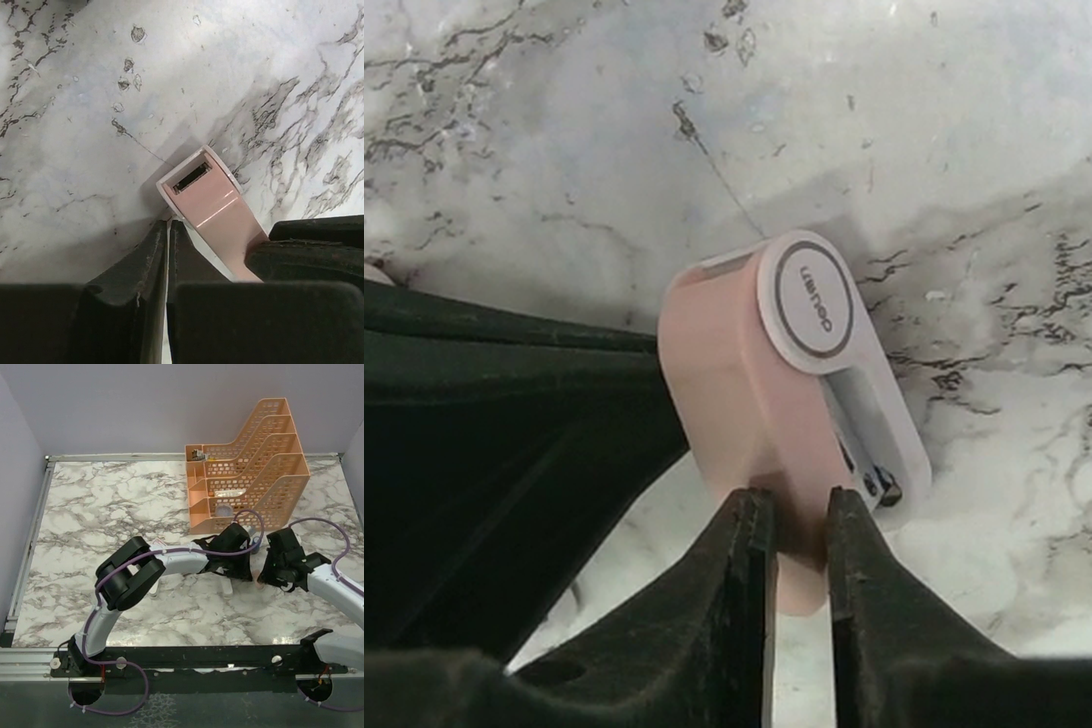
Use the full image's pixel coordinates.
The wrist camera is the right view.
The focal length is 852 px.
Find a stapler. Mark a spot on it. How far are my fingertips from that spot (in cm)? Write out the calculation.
Where the fingertips would meet: at (802, 505), depth ≈ 14.9 cm
Stapler: at (742, 384), depth ≈ 14.0 cm
Forward = object depth − fingertip depth = 14.0 − 14.9 = -0.9 cm
Right of the fingertips ≈ -1.0 cm
Down from the fingertips ≈ -2.1 cm
Total distance = √(forward² + right² + down²) = √((-0.9)² + (-1.0)² + (-2.1)²) = 2.5 cm
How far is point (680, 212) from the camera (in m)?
0.171
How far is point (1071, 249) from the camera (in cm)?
15.6
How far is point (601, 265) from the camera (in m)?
0.181
